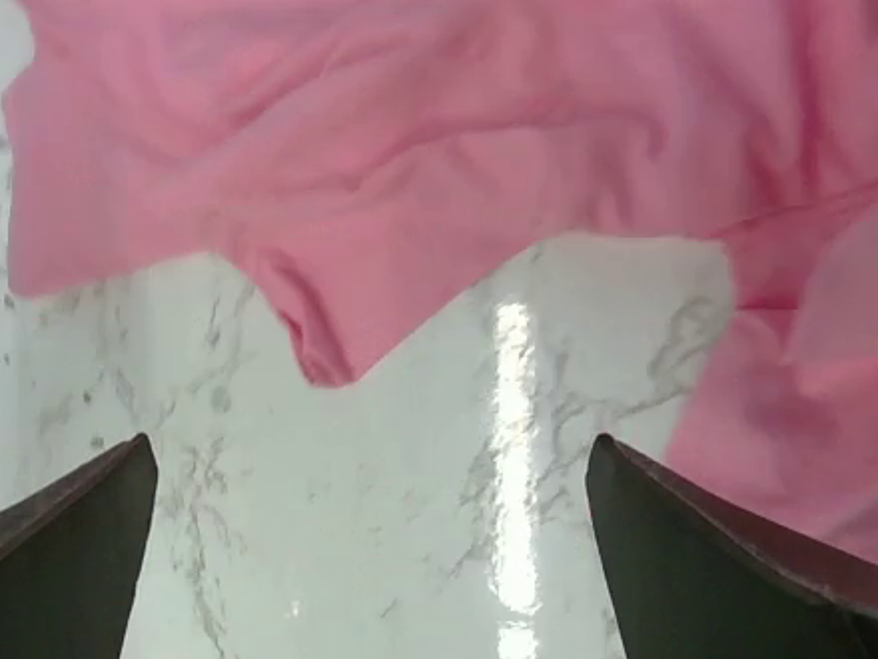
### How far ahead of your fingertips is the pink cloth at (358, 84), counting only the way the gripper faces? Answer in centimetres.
Around 20.6 cm.

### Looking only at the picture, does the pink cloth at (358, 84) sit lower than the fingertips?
No.

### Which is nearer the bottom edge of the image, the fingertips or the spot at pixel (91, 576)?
The spot at pixel (91, 576).

